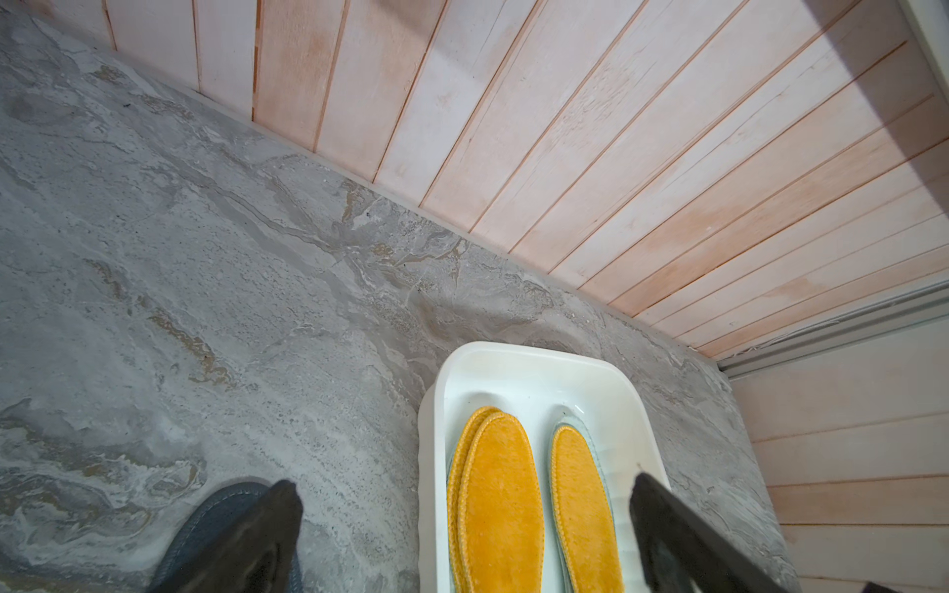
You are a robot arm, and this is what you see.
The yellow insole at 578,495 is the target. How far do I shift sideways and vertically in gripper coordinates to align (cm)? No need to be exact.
You'd move 11 centimeters right and 20 centimeters down.
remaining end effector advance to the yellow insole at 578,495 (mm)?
141 millimeters more.
